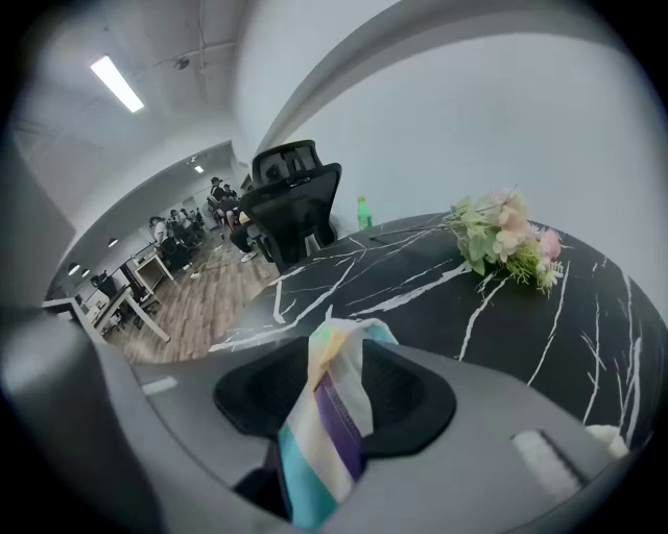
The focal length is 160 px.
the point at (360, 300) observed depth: 7.9 inches
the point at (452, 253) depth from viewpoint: 8.8 inches
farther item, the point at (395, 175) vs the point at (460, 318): the point at (395, 175)
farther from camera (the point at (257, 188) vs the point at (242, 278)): the point at (242, 278)
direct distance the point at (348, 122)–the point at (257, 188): 28.0 inches
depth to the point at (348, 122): 30.6 inches
